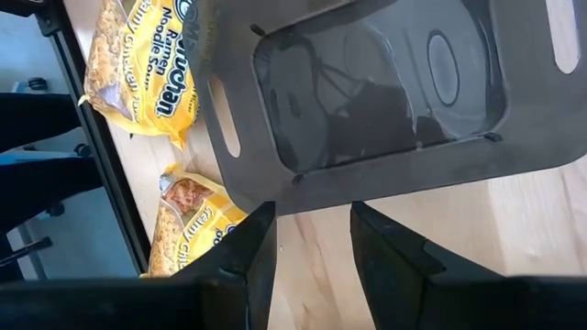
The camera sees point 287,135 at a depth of 25.7 centimetres.
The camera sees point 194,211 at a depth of 25.7 centimetres.
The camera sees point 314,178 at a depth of 25.5 centimetres.
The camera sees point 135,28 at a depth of 23.7 centimetres.
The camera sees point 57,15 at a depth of 29.5 centimetres.
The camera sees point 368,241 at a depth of 8.9 centimetres.
